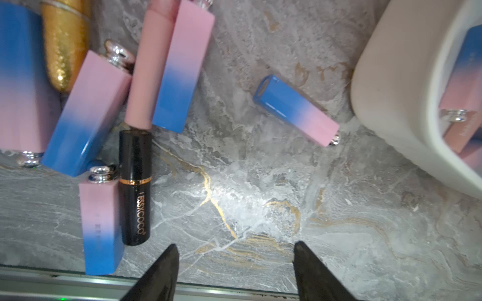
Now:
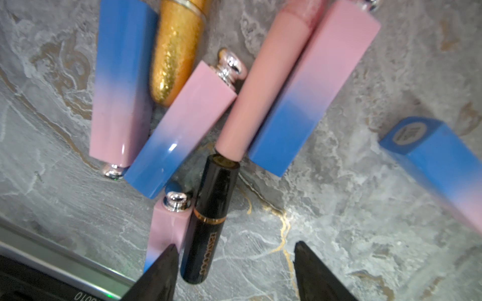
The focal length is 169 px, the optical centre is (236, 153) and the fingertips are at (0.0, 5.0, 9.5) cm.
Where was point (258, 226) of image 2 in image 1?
[185, 184]
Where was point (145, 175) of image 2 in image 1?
[62, 154]
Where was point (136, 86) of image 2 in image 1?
[34, 78]
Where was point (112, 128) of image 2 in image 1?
[17, 119]
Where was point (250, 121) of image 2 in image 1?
[146, 94]
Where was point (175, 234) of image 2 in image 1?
[107, 204]
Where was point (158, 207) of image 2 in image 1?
[83, 183]
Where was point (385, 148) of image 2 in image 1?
[257, 102]
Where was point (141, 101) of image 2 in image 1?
[43, 91]
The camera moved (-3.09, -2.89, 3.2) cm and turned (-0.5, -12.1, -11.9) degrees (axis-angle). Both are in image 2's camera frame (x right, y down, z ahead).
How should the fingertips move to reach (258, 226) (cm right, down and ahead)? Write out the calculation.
Same point in image 1: (185, 184)
Lens distortion: small
Without the rotation = (185, 184) rotated by (0.5, 12.1, 11.9) degrees = (217, 174)
Disparity in y = 174 - 226 = -52 px
Pixels from centre = 174 - 153 = 21 px
Depth = (focal length * move down - pixels from centre * move ahead) / disparity = (169 * (-2.89) - 21 * 3.2) / (-52) = (-488.41 - 67.2) / (-52) = -555.61 / (-52) = 10.7 cm
Right of the camera ≈ 1.4 cm
Down from the camera ≈ 4.3 cm
From the fingertips = (right, down, depth) - fingertips = (1.4, 4.3, 10.7) - (0.0, 5.0, 9.5) = (1.4, -0.7, 1.2) cm
Between the fingers? maybe
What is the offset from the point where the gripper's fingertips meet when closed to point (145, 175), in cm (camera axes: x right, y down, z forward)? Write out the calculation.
Same point in image 1: (62, 154)
Lens distortion: small
Without the rotation = (62, 154) rotated by (0.5, 12.1, 11.9) degrees = (126, 126)
Disparity in y = 126 - 175 = -49 px
Pixels from centre = 126 - 153 = -27 px
Depth = (focal length * move down - pixels from centre * move ahead) / disparity = (169 * (-2.89) - (-27) * 3.2) / (-49) = (-488.41 - (-86.4)) / (-49) = -402.01 / (-49) = 8.2 cm
Right of the camera = (x - centre x) * depth / focal length = (145 - 236) * 8.2 / 169 = -4.4 cm
Down from the camera = (y - centre y) * depth / focal length = (175 - 153) * 8.2 / 169 = 1.1 cm
From the fingertips = (right, down, depth) - fingertips = (-4.4, 1.1, 8.2) - (0.0, 5.0, 9.5) = (-4.4, -3.9, -1.3) cm
Between the fingers? no
